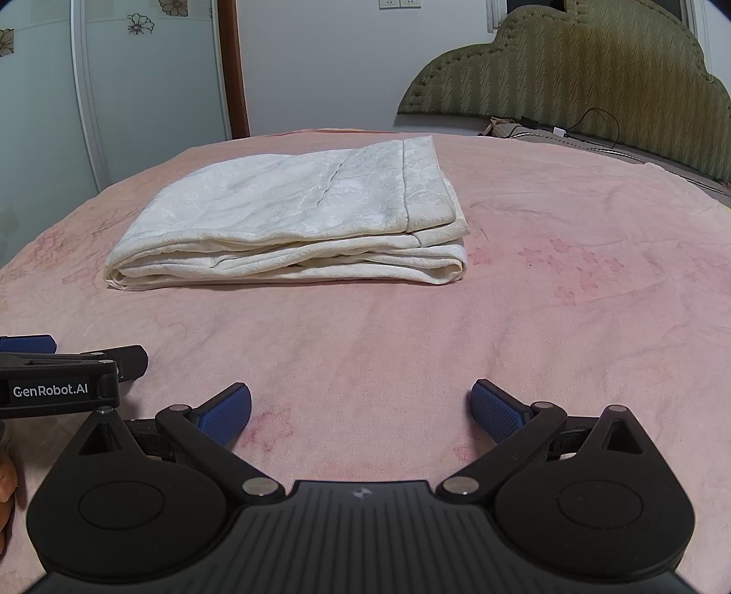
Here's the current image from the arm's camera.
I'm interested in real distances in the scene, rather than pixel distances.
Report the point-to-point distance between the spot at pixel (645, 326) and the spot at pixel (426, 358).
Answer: 139 mm
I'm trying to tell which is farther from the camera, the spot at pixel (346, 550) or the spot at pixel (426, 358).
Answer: the spot at pixel (426, 358)
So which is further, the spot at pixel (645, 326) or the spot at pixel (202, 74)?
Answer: the spot at pixel (202, 74)
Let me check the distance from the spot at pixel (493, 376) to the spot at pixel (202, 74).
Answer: 1553 mm
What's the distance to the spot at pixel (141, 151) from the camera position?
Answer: 840 mm
